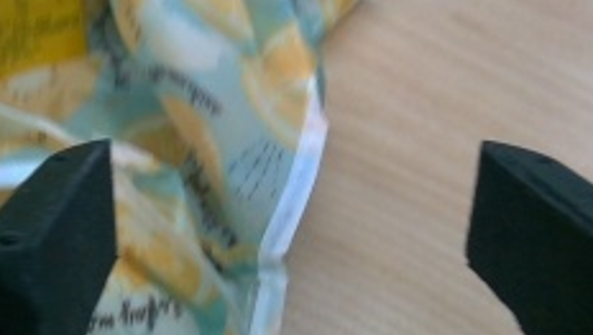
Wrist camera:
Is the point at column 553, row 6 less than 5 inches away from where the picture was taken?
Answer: nope
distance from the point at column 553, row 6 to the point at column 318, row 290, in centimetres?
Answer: 21.2 centimetres
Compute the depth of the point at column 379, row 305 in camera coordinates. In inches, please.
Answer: 7.1 inches
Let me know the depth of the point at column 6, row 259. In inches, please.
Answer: 2.5 inches
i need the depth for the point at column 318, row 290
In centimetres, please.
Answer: 17.9 centimetres
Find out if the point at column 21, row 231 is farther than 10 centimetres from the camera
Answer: nope
